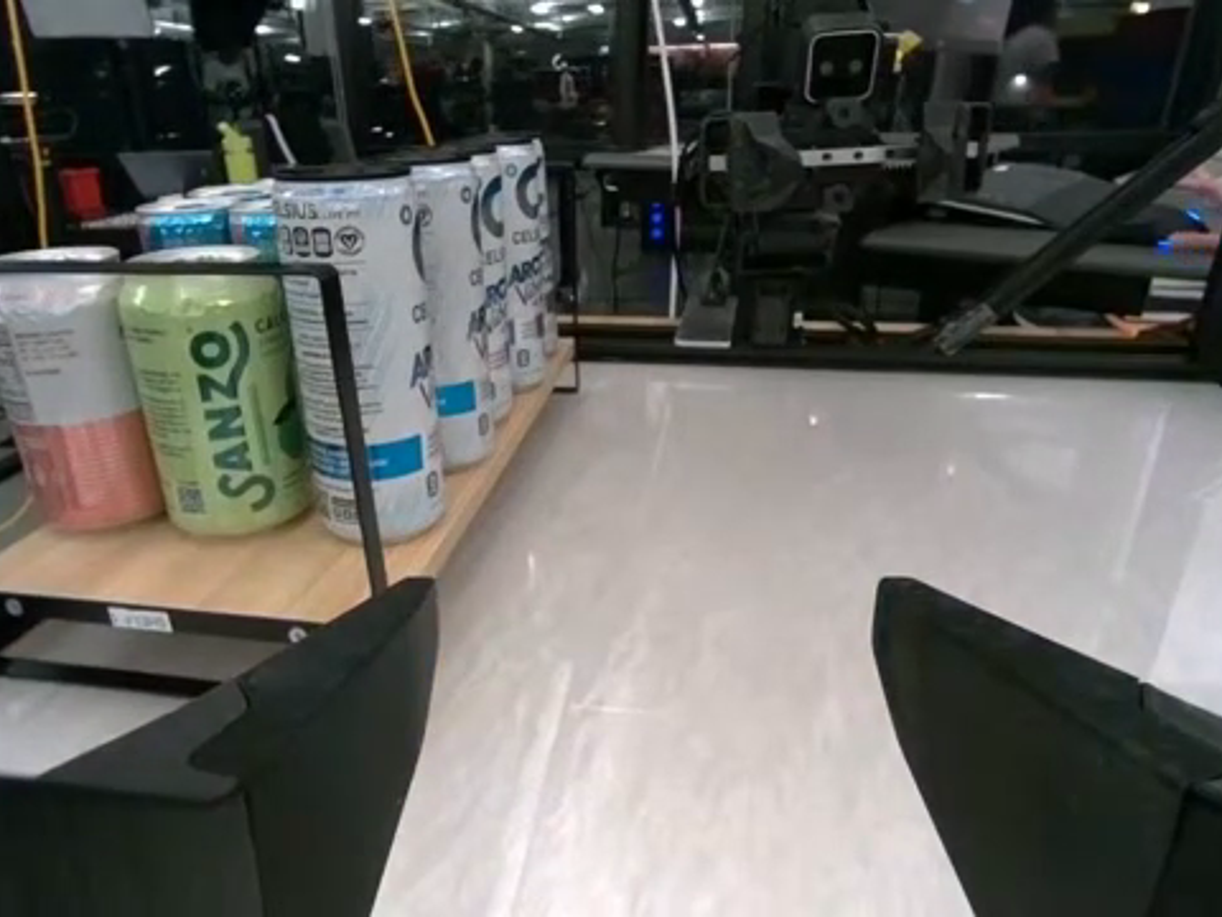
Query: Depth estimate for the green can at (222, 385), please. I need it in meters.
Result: 0.344 m
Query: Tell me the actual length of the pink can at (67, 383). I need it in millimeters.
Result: 114 mm
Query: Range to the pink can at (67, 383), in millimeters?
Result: 344 mm
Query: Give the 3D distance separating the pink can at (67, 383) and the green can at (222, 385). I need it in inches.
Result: 2.6 in
